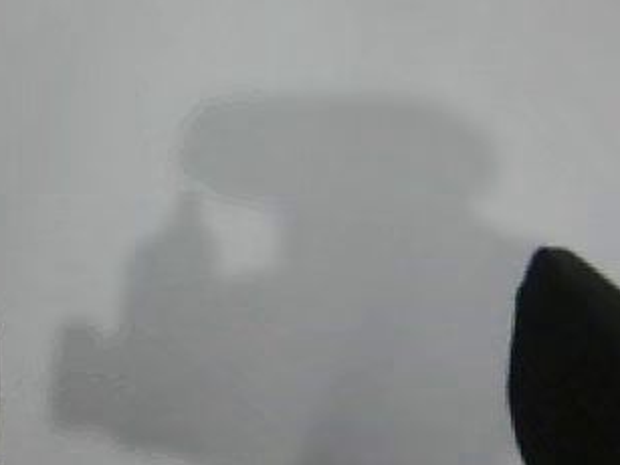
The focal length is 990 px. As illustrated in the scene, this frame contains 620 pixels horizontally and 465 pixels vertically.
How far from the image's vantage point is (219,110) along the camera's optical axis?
0.932 ft

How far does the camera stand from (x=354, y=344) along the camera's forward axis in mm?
274

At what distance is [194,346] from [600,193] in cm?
12.1

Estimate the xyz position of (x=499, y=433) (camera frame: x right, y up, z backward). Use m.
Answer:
(0.050, -0.052, -0.271)

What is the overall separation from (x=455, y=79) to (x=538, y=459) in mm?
185

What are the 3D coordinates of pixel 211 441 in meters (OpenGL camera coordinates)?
(-0.026, -0.055, -0.269)

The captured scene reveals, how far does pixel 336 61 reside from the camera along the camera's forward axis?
28.7 centimetres

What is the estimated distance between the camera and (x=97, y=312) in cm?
27.3

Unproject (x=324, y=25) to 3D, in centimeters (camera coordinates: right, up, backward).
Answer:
(0.4, 6.1, -28.9)

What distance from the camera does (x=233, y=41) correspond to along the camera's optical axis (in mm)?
288

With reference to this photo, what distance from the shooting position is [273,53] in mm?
287

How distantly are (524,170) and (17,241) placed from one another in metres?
0.14

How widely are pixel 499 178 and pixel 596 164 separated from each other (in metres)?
0.03

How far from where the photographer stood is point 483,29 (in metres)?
0.29

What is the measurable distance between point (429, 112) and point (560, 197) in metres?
0.04

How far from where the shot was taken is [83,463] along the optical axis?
26.6 cm

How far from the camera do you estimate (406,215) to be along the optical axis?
0.28 meters

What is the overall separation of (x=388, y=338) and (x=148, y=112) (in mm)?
93
